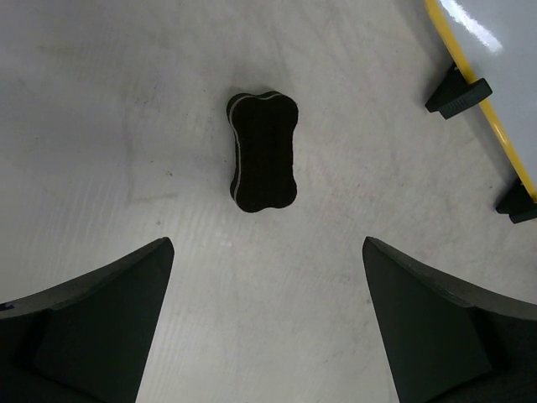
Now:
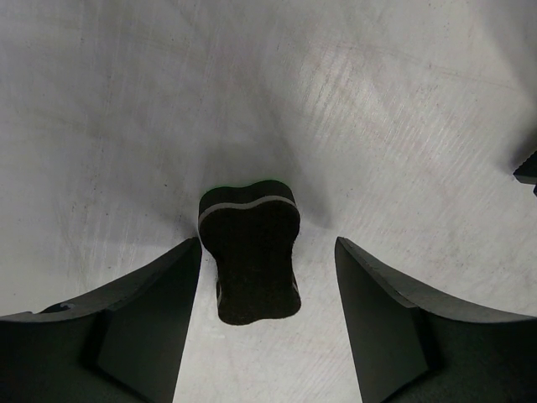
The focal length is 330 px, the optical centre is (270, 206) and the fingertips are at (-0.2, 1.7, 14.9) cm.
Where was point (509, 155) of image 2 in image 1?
[420, 95]
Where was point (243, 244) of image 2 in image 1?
[261, 129]
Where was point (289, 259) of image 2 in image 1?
[291, 149]
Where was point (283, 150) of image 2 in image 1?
[283, 72]
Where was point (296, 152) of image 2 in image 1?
[291, 74]
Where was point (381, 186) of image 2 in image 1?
[345, 108]
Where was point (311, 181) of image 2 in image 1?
[300, 99]
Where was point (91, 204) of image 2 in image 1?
[150, 101]
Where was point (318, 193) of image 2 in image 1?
[305, 109]
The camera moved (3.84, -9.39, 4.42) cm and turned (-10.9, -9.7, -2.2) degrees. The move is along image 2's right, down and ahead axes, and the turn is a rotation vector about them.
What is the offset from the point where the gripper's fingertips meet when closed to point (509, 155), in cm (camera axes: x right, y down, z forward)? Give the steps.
In image 1: (420, 95)
Lens distortion: small
With the camera's turn undone = (420, 95) rotated by (10.9, 9.7, 2.2) degrees = (519, 11)
Shift in y = 11 - 155 = -144 px
Pixels from centre = 11 - 206 = -195 px
Depth = (focal length * move down - pixels from centre * move ahead) / shift = (330 * (-9.39) - (-195) * 4.42) / (-144) = (-3098.7 - (-861.9)) / (-144) = -2236.8 / (-144) = 15.5 cm
Right of the camera: about 11.4 cm
Down from the camera: about -2.4 cm
Offset = (right, down, depth) - fingertips = (11.4, -2.4, 15.5) - (-0.2, 1.7, 14.9) = (11.6, -4.1, 0.6) cm
Between the fingers? no
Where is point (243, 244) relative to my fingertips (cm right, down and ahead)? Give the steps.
In image 1: (261, 129)
Lens distortion: small
With the camera's turn undone = (261, 129) rotated by (10.9, 9.7, 2.2) degrees = (323, 58)
Shift in y = 58 - 244 = -186 px
Pixels from centre = 58 - 206 = -148 px
Depth = (focal length * move down - pixels from centre * move ahead) / shift = (330 * (-9.39) - (-148) * 4.42) / (-186) = (-3098.7 - (-654.16)) / (-186) = -2444.54 / (-186) = 13.1 cm
Right of the camera = (x - centre x) * depth / focal length = (243 - 270) * 13.1 / 330 = -1.1 cm
Down from the camera = (y - centre y) * depth / focal length = (244 - 206) * 13.1 / 330 = 1.5 cm
Offset = (right, down, depth) - fingertips = (-1.1, 1.5, 13.1) - (-0.2, 1.7, 14.9) = (-0.9, -0.2, -1.8) cm
Between the fingers? maybe
